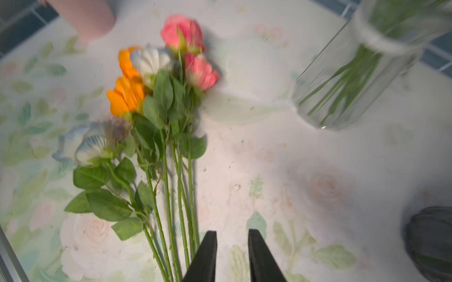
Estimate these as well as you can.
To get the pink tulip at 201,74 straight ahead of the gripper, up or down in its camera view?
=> That's a move up.
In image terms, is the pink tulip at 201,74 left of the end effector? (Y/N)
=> Y
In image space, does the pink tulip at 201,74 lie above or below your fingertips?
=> In the camera image, the pink tulip at 201,74 is above the fingertips.
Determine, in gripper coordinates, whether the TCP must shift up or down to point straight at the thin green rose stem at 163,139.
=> It's down in the gripper's frame.
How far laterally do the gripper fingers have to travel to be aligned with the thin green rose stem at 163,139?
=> About 10.8 centimeters to the left.
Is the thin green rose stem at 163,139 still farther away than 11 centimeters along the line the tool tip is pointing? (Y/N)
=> Y
